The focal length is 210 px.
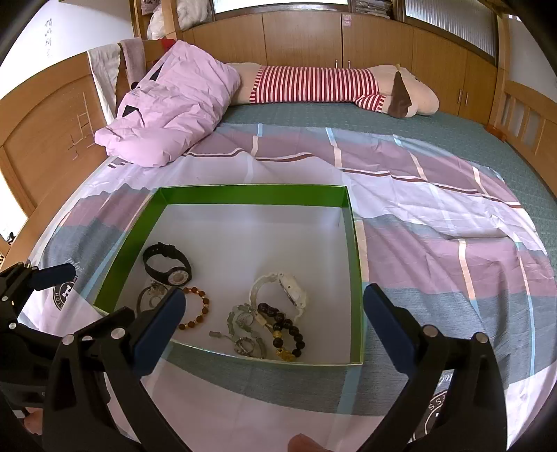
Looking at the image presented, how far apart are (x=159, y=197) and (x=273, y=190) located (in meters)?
0.179

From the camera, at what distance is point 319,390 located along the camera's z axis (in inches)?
6.56

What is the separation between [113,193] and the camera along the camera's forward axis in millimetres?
442

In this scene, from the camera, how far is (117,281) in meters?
0.211

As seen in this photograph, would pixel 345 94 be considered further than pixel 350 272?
Yes

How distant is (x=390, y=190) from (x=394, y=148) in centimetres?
18.4

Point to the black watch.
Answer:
(168,265)

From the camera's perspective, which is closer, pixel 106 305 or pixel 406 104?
pixel 106 305

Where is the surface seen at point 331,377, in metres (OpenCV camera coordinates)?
(0.058, 0.154, 0.175)

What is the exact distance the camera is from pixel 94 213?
15.61 inches

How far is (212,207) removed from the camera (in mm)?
312

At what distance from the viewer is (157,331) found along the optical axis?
0.067m

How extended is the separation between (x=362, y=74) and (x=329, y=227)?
787 millimetres

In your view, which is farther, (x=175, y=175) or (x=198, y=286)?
(x=175, y=175)

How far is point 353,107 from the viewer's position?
728 mm

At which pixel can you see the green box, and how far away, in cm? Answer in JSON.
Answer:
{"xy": [251, 195], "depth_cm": 28.8}

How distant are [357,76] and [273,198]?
2.568 feet

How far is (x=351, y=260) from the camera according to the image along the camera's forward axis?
0.696 feet

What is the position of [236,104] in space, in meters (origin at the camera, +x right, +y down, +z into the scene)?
(-0.167, -0.520, 0.798)
